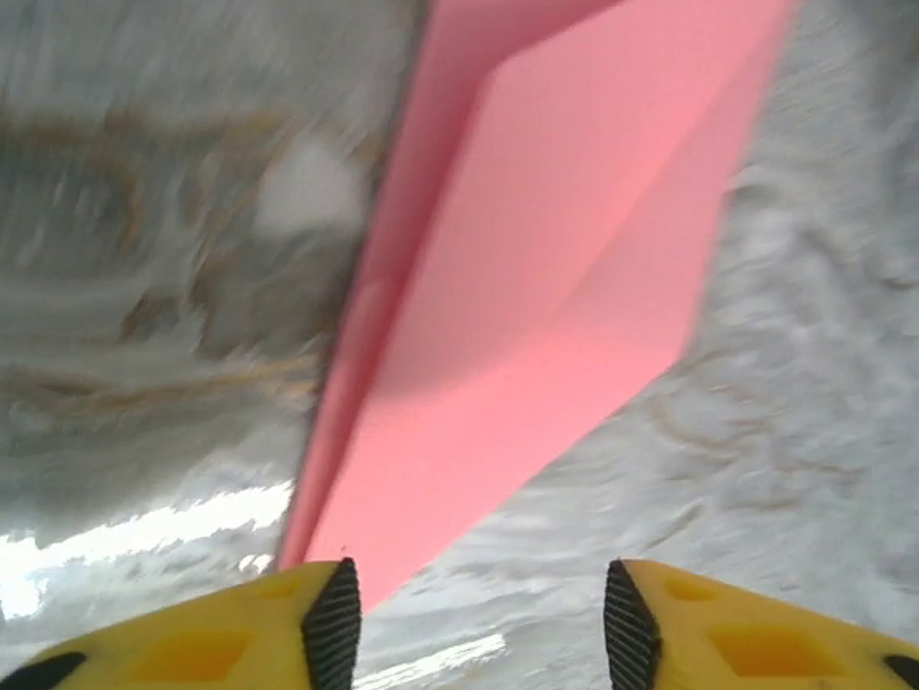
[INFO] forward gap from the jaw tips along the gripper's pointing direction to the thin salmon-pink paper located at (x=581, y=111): 7.4 cm
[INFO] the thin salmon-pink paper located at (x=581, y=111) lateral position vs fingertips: 2.1 cm to the right
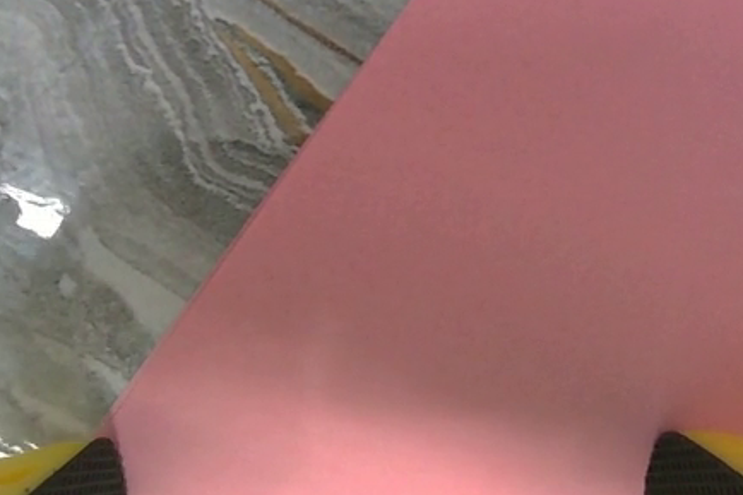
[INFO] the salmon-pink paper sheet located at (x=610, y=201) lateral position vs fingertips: 2.6 cm to the right
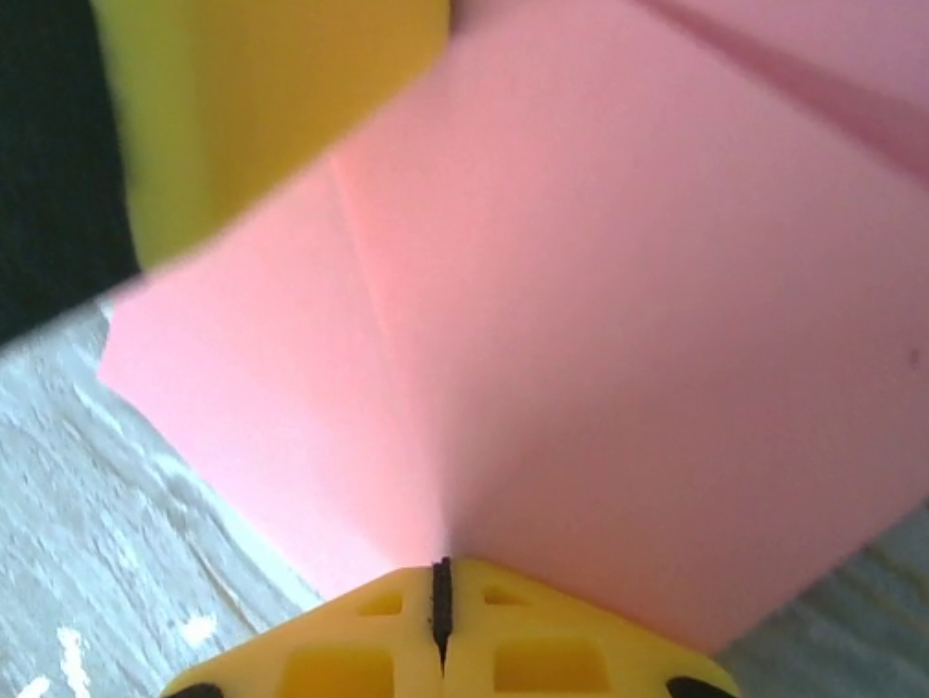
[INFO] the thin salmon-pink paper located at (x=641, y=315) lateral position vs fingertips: 1.9 cm to the right
